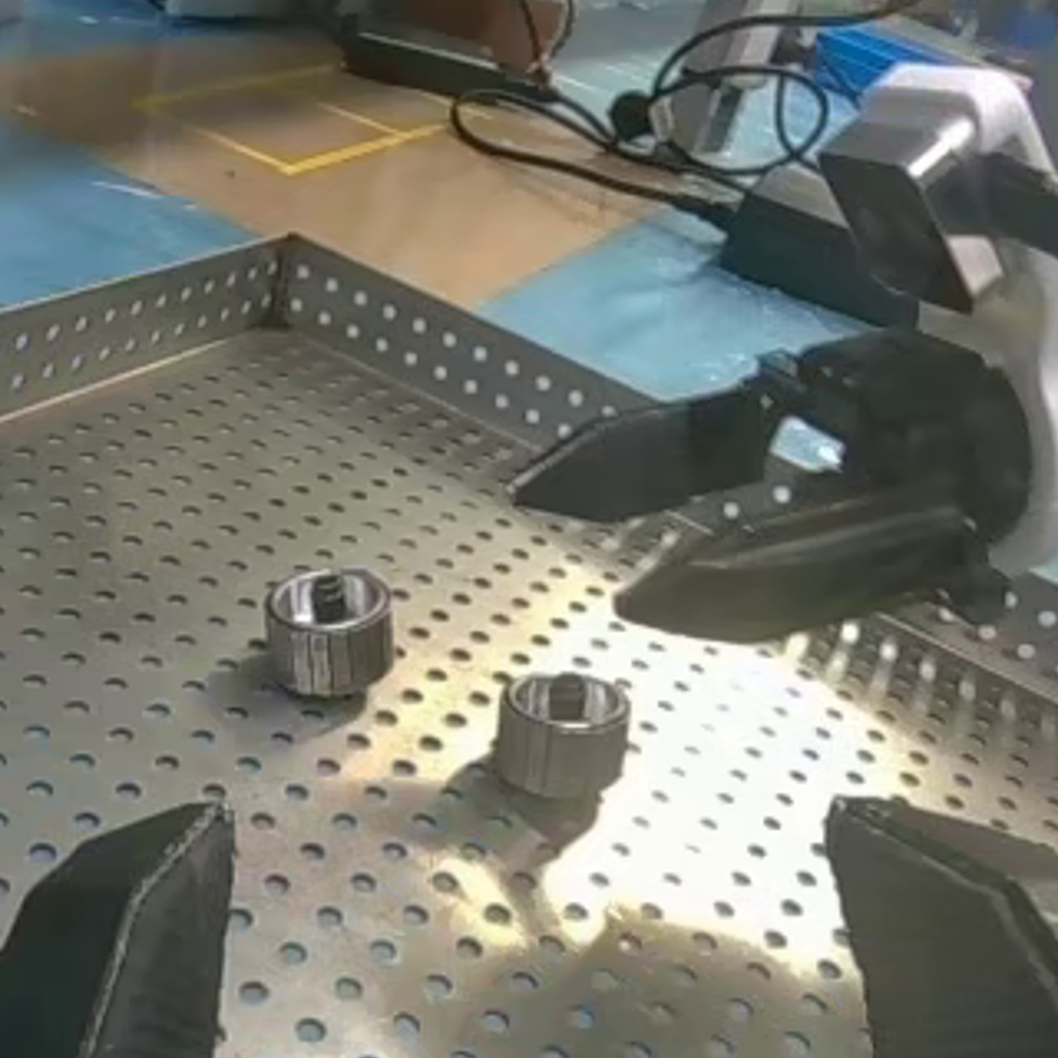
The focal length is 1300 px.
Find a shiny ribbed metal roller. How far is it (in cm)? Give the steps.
Pixel: (332, 616)
Opposite edges: (324, 575), (335, 697)
Span in pixels = √((335 − 324)² + (697 − 575)²) = 122 px
True span ≈ 3.3 cm
Depth = focal length × true span ÷ span in pixels = 1300 × 3.3 ÷ 122 = 35.2 cm
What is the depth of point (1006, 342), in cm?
28.6
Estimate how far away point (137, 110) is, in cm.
72.5
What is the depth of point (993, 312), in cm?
28.5
